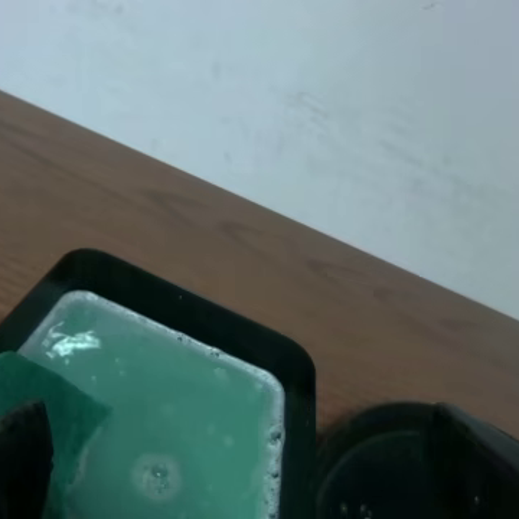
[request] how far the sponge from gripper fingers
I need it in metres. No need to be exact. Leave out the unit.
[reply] 0.16
